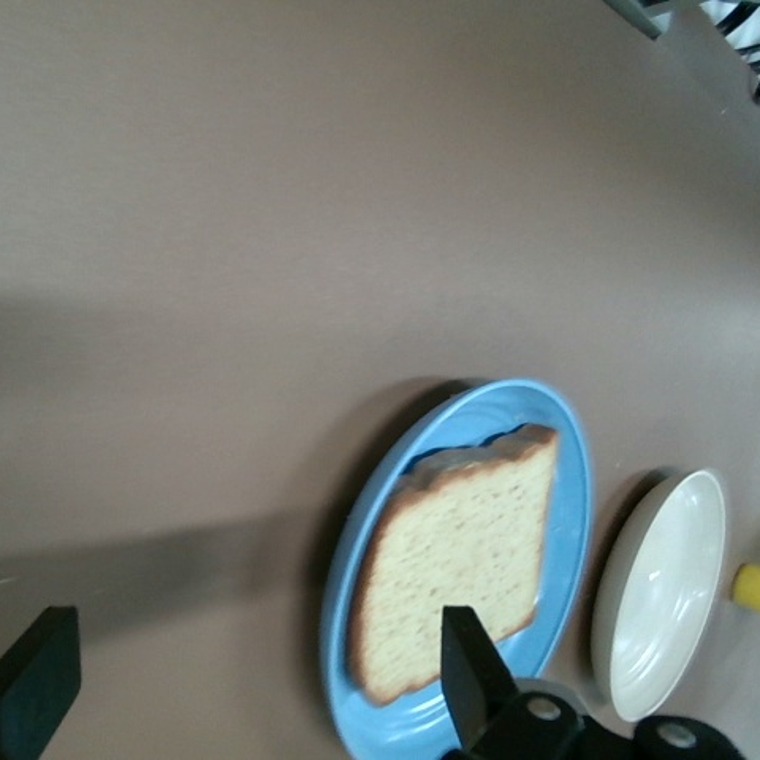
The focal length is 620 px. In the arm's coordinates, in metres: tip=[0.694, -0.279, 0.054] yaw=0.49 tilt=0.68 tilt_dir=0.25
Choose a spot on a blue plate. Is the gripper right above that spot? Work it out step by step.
Blue plate: at (410, 727)
Where the gripper would land: (155, 531)
Gap right in the picture ≈ 0.120 m
Gap up in the picture ≈ -0.143 m
Picture right, in the arm's axes = (cos(yaw), sin(yaw)) = (cos(0.49), sin(0.49)) = (0.882, 0.471)
Picture up, in the arm's axes = (-sin(yaw), cos(yaw)) = (-0.471, 0.882)
Move = gap right × picture right + gap up × picture up = 0.120 × (0.882, 0.471) + (-0.143) × (-0.471, 0.882) = (0.173, -0.070) m
Goal = tip + move = (0.694, -0.279) + (0.173, -0.070) = (0.867, -0.349) m
Distance to move = √(0.173² + (-0.070)²) = 0.187 m
Lined up (within 0.02 m)? 0.187 ≥ 0.02, so no
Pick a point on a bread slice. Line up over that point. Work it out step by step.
Bread slice: at (459, 534)
Where the gripper would land: (155, 531)
Gap right in the picture ≈ 0.137 m
Gap up in the picture ≈ -0.037 m
Picture right, in the arm's axes = (cos(yaw), sin(yaw)) = (cos(0.49), sin(0.49)) = (0.882, 0.471)
Picture up, in the arm's axes = (-sin(yaw), cos(yaw)) = (-0.471, 0.882)
Move = gap right × picture right + gap up × picture up = 0.137 × (0.882, 0.471) + (-0.037) × (-0.471, 0.882) = (0.138, 0.032) m
Goal = tip + move = (0.694, -0.279) + (0.138, 0.032) = (0.832, -0.247) m
Distance to move = √(0.138² + 0.032²) = 0.142 m
Lined up to begin with (within 0.02 m)? 0.142 ≥ 0.02, so no
